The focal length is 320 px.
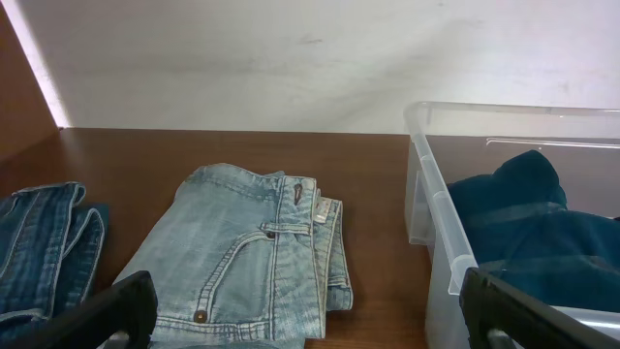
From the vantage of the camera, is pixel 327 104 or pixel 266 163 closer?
pixel 266 163

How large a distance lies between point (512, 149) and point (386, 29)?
29.9cm

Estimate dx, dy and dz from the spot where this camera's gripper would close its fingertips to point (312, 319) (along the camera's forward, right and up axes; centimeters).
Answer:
(13.5, 0.2, -7.2)

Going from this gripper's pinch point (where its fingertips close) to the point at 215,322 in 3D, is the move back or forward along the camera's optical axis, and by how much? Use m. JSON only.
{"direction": "forward", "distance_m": 0.132}

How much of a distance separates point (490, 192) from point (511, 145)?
3.56 inches

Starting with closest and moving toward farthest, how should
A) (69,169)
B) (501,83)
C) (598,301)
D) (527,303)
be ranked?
(527,303), (598,301), (69,169), (501,83)

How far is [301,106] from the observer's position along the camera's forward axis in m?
0.612

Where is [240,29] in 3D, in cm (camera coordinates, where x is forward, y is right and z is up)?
(54.9, -12.3, 25.6)

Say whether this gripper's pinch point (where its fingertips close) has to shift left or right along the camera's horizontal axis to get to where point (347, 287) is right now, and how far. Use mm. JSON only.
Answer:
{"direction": "right", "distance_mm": 33}

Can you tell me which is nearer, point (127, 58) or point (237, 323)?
point (237, 323)

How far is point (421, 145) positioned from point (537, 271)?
0.124m

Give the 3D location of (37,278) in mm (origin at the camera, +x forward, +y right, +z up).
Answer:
(254, -224, -84)

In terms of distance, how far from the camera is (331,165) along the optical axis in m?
0.519

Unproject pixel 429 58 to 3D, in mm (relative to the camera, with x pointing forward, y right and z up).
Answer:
(551, 209, 206)

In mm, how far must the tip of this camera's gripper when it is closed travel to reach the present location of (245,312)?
165

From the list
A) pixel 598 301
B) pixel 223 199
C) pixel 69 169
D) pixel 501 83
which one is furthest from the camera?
pixel 501 83

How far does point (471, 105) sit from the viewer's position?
0.356 metres

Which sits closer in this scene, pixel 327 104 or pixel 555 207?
pixel 555 207

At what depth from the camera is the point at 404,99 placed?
0.591 metres

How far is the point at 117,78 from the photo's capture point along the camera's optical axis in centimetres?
60.9

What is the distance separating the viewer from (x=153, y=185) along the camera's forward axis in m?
0.467

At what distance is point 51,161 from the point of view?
53.4cm

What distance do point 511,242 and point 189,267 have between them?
0.891 feet

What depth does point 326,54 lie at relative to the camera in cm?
56.1

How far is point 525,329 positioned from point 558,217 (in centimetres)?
24.3

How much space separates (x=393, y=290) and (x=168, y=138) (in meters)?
0.513

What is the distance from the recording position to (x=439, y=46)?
0.539 metres
